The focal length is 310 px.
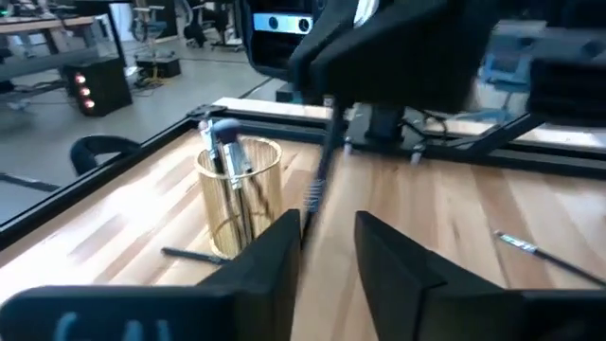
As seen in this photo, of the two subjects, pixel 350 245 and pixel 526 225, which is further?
pixel 526 225

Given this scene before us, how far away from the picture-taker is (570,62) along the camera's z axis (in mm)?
116

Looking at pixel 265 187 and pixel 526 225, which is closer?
pixel 265 187

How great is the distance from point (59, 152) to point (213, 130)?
8.856 ft

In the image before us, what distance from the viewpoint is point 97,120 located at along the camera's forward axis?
2.84 m

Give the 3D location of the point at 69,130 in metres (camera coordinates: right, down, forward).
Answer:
(-2.074, -0.376, 2.673)

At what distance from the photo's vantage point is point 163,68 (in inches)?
150.98

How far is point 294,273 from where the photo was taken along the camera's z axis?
82 mm

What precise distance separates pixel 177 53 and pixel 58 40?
6.201 ft

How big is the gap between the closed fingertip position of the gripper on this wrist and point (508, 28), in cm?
10.3

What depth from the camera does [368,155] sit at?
0.50 meters

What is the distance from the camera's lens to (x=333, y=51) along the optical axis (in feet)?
0.29

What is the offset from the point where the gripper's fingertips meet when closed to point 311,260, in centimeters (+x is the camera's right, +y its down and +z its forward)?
(-0.4, 7.0, 20.2)

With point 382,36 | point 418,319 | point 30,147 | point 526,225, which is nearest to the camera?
point 418,319

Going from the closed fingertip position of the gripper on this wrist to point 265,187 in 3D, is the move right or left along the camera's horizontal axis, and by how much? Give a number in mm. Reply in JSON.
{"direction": "left", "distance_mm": 47}

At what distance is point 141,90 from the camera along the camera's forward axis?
3616 mm

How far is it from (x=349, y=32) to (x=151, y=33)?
502.2 centimetres

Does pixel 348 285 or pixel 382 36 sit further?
pixel 348 285

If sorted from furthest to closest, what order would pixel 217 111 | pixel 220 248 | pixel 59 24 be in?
1. pixel 59 24
2. pixel 217 111
3. pixel 220 248

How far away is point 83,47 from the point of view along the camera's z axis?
309.5 cm

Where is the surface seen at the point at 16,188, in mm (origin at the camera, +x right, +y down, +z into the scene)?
(-1792, 100, 1886)

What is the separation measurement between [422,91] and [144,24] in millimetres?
4728

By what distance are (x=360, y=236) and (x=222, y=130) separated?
0.765 ft

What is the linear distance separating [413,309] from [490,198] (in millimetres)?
398

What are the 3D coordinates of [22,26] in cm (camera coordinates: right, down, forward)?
(-238.9, -124.1, 257.2)

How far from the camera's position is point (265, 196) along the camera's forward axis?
0.30 metres

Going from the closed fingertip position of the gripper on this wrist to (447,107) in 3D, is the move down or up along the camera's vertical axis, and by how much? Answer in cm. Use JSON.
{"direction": "up", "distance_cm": 4.6}
